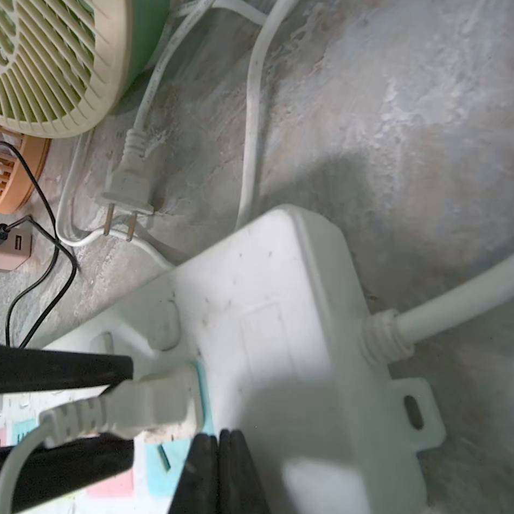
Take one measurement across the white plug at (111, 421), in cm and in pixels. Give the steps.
Actual span ≈ 4.5 cm
Opposite edges: (46, 439), (200, 397)
Apparent span = √((200 - 46)² + (439 - 397)²) = 160 px
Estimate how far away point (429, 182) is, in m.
0.109
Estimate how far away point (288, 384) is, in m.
0.095
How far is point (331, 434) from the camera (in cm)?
8.5
